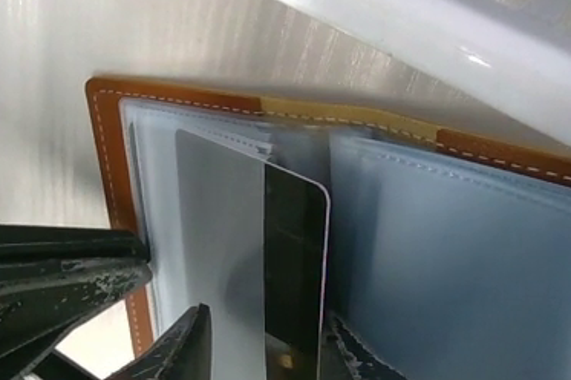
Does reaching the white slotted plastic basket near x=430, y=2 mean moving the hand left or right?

Right.

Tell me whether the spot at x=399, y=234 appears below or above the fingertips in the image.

Above.

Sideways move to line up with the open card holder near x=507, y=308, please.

4.7 cm to the right.

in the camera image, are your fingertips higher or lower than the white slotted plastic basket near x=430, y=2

Lower.

